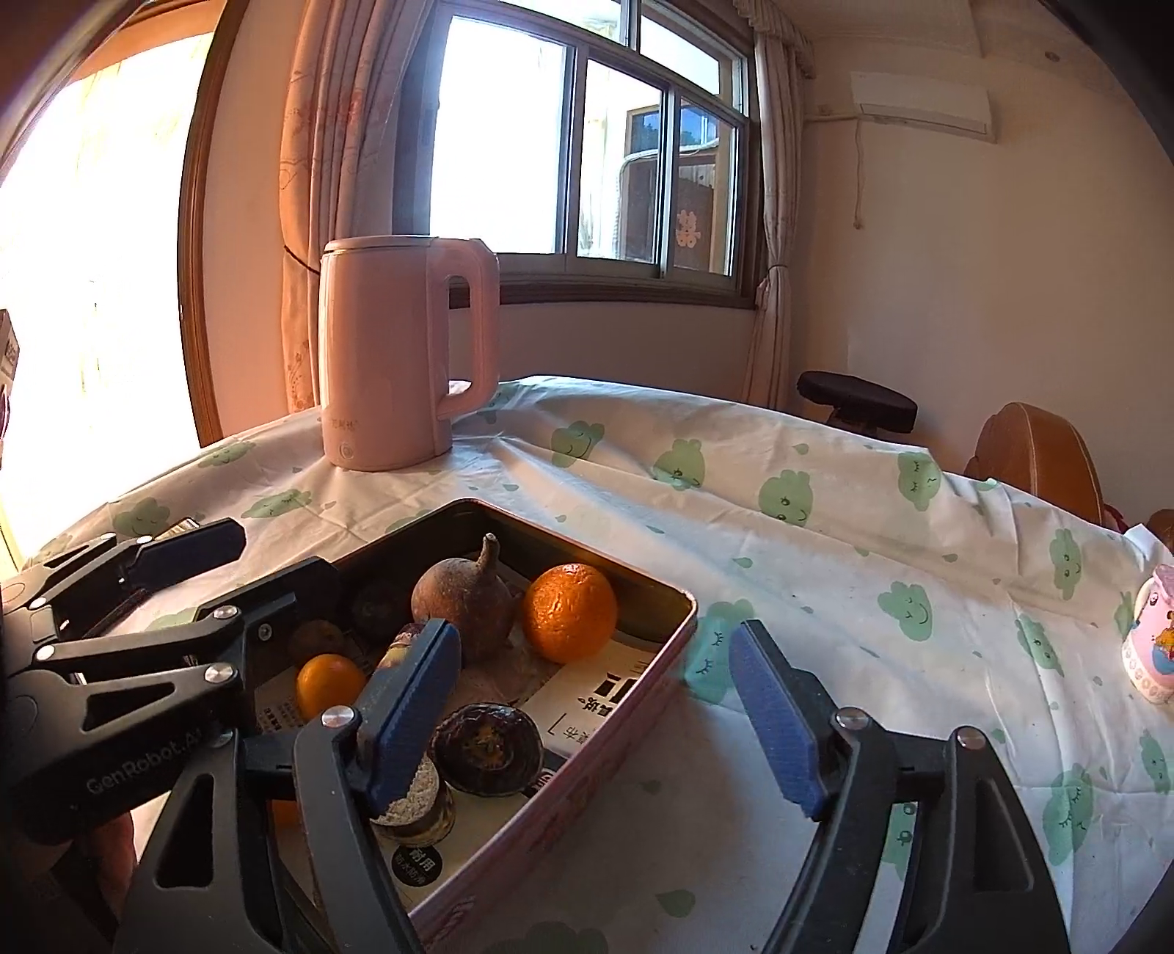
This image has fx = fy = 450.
Q: How wide is the large dimpled orange at pixel x=569, y=607, so I know how far to open the claw?
A: I'd say 4.4 cm.
Q: depth from camera for the black stool
A: Depth: 163.0 cm.
Q: which one closer to camera, the pink kettle at pixel x=389, y=395 or the large dimpled orange at pixel x=569, y=607?
A: Pretty sure it's the large dimpled orange.
